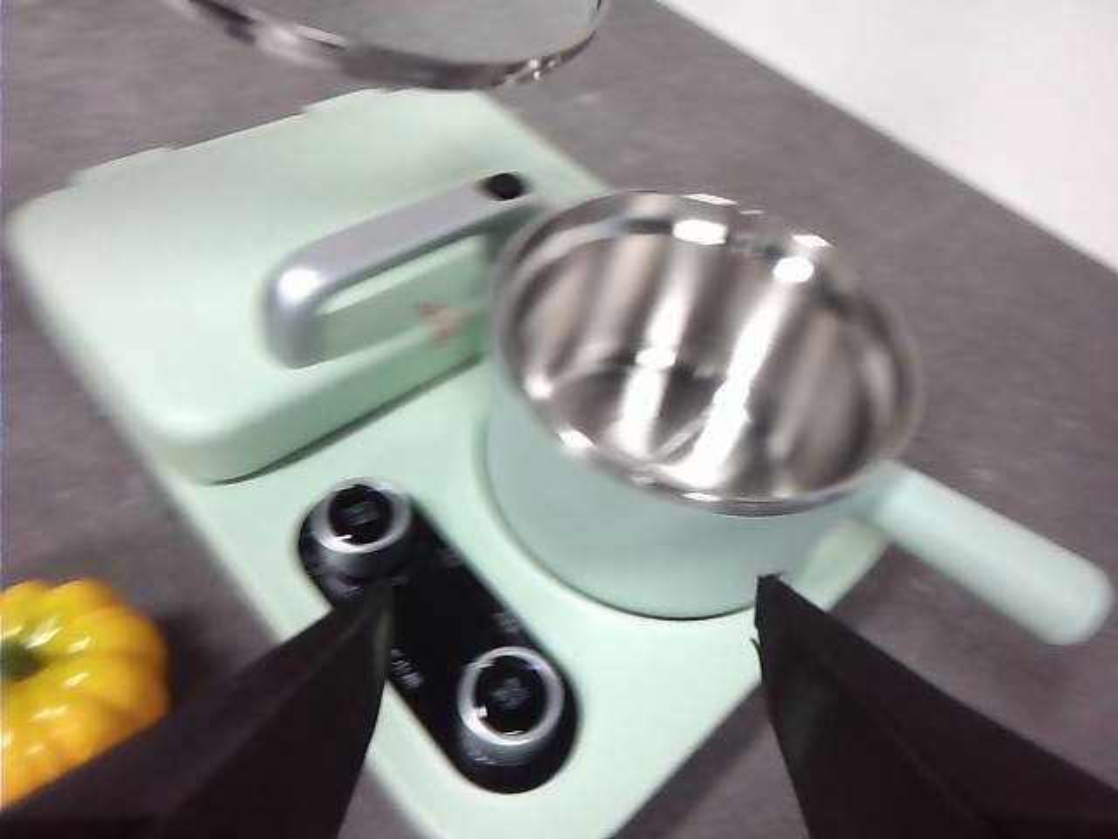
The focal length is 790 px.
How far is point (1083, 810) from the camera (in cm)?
6.6
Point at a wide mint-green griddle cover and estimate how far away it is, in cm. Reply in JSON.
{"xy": [145, 261], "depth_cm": 33.3}
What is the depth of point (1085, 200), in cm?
61.8
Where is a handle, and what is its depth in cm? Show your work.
Pixel: (1031, 577)
Edge pixels: (969, 587), (1009, 521)
Span in pixels = sqrt((1009 - 969)**2 + (587 - 521)**2) = 77 px
Actual span ~ 2.7 cm
Depth = focal length * actual span / span in pixels = 790 * 2.7 / 77 = 27.7 cm
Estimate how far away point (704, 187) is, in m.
0.60
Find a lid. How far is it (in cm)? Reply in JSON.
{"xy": [386, 42], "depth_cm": 26.8}
